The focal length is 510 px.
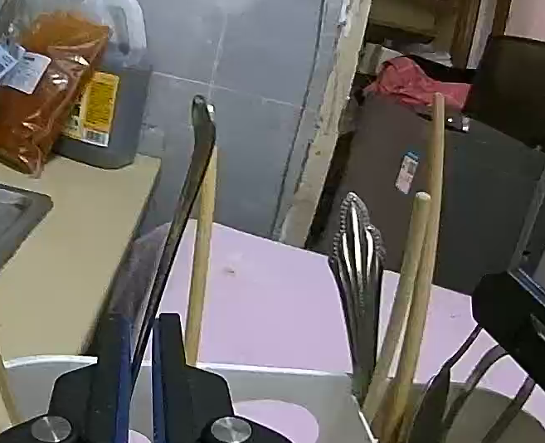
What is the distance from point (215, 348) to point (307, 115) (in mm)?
444

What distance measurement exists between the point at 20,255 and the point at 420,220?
0.342 meters

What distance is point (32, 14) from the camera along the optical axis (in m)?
0.611

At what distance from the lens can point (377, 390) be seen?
161mm

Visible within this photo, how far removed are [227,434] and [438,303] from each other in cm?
48.0

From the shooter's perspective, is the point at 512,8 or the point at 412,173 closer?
the point at 412,173

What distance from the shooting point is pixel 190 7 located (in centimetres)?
64.0

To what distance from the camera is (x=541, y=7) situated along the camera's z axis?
4.803 feet

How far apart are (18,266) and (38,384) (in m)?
0.268

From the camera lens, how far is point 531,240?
1286 mm

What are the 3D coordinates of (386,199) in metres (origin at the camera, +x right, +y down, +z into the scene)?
(0.305, -0.055, 1.326)

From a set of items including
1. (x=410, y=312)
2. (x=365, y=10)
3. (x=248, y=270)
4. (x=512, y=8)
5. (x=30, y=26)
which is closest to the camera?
(x=410, y=312)

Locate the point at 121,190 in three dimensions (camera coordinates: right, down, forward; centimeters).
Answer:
(-17.3, -3.6, 56.7)

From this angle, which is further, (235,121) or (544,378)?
(235,121)

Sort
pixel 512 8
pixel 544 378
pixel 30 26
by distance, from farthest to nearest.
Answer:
pixel 512 8 > pixel 30 26 > pixel 544 378

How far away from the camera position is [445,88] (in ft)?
5.518

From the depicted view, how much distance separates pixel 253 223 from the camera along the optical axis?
2.525ft

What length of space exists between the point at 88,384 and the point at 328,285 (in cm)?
40.9

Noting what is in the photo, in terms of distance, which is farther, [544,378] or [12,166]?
[12,166]

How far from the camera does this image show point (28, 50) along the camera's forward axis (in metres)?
0.546

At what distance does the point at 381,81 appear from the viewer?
175.4 cm

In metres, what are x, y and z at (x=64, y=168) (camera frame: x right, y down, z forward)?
(-0.249, -0.064, 0.574)

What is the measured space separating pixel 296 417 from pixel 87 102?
51.4 cm
